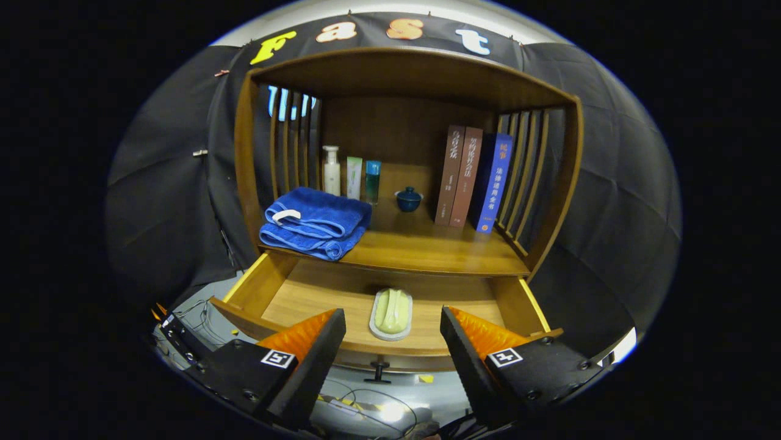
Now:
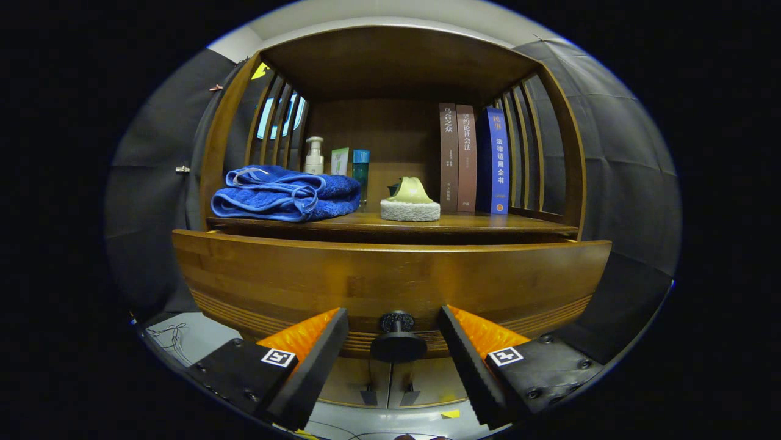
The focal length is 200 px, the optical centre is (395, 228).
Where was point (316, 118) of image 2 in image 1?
[330, 114]
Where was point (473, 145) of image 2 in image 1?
[474, 171]
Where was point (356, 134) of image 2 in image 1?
[370, 135]
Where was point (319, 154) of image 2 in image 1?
[336, 162]
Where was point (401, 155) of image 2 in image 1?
[410, 157]
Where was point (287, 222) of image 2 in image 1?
[320, 258]
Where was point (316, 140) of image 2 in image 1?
[332, 150]
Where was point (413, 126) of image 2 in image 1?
[425, 127]
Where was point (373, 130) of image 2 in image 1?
[386, 131]
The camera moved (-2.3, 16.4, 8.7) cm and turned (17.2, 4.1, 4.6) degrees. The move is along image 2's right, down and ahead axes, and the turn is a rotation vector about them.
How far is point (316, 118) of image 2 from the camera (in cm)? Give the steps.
In image 1: (330, 114)
Lens distortion: too large to triangulate
Estimated depth ≈ 47.1 cm
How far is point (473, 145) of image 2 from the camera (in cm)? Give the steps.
In image 1: (474, 171)
Lens distortion: too large to triangulate
Estimated depth ≈ 35.0 cm
